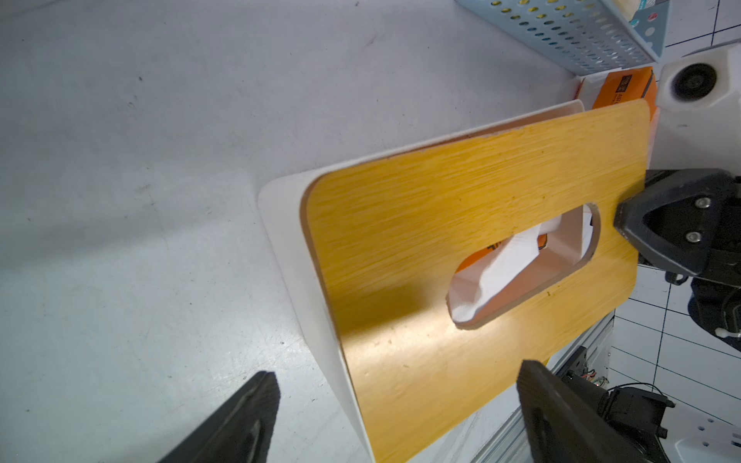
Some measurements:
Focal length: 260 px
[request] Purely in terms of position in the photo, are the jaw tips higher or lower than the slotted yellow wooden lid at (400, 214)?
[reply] lower
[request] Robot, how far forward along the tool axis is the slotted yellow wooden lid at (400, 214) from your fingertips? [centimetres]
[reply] ~2.1 cm
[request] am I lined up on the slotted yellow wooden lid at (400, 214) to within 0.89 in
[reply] no
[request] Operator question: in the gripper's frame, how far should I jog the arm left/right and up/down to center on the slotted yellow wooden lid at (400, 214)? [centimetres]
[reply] 0.6 cm right; 5.2 cm up
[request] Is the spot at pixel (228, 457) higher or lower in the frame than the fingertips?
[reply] lower
